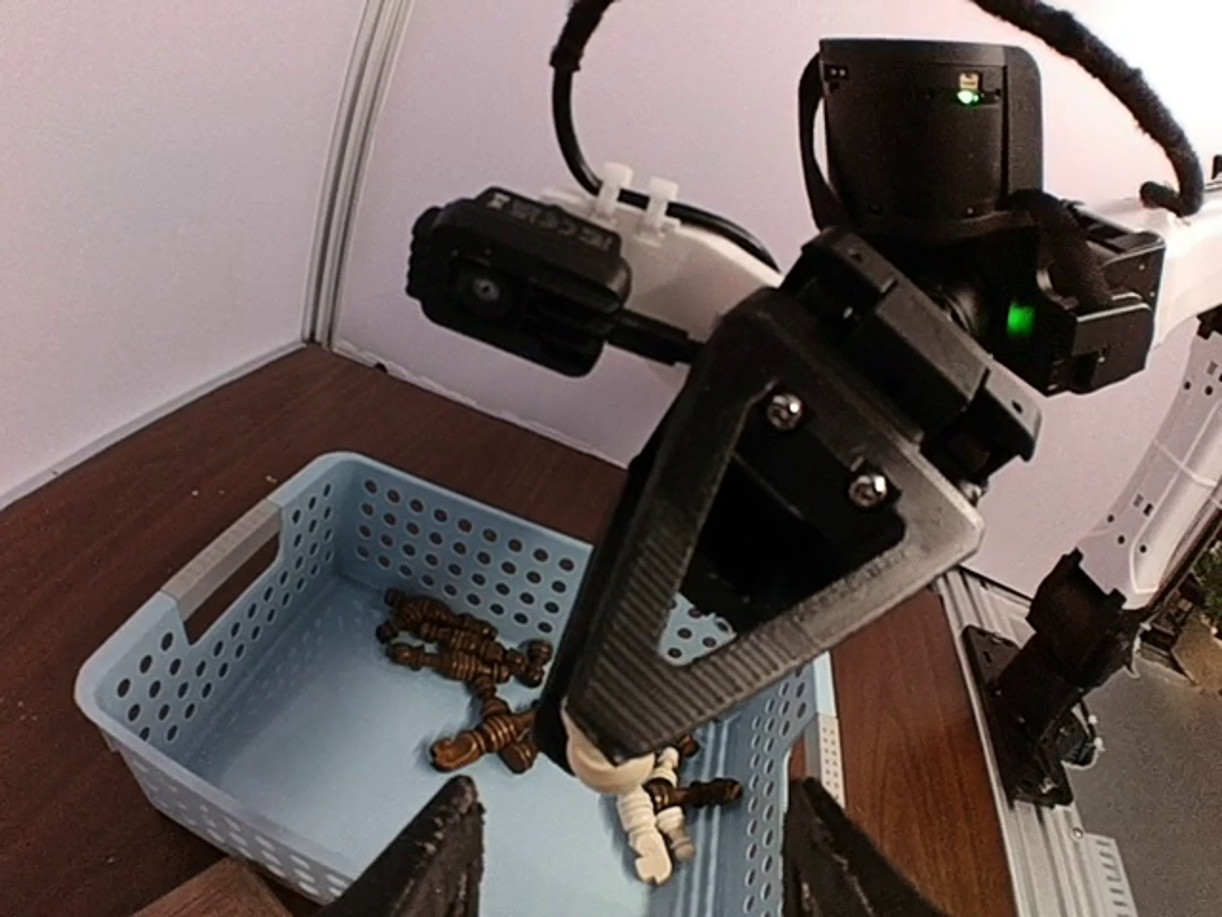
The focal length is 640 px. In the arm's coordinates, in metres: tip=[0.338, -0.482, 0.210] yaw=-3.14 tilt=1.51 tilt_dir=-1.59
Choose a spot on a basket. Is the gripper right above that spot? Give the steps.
Basket: at (273, 734)
Going straight down, the gripper lands at: (635, 811)
Error right in the image: about -0.127 m
Error up in the image: about 0.114 m
Image right, in the arm's axes = (cos(yaw), sin(yaw)) = (cos(-3.14), sin(-3.14)) = (-1.000, -0.002)
Image up, in the arm's axes = (-sin(yaw), cos(yaw)) = (0.002, -1.000)
Move = error right * image right + error up * image up = -0.127 * (-1.000, -0.002) + 0.114 * (0.002, -1.000) = (0.127, -0.114) m
Goal = tip + move = (0.338, -0.482) + (0.127, -0.114) = (0.465, -0.596) m
Distance to move = sqrt(0.127^2 + (-0.114)^2) = 0.171 m
Lined up (within 0.02 m)? 0.171 >= 0.02, so no
